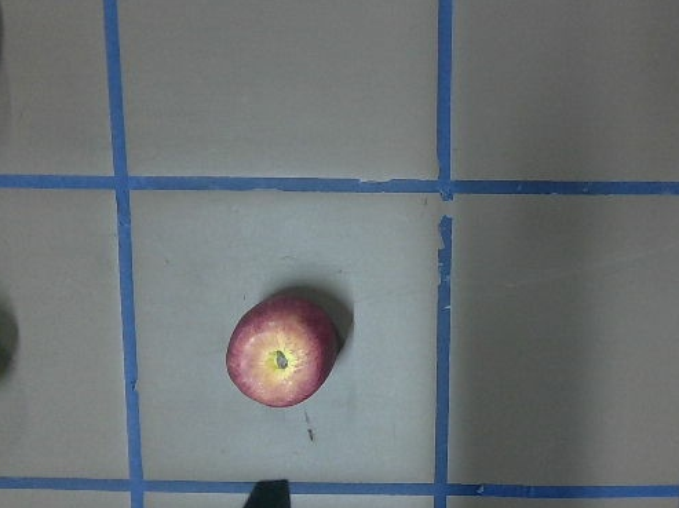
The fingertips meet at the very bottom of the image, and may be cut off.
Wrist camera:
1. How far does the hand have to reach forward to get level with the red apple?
around 0.264 metres
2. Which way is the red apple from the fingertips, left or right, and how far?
left by 0.114 metres
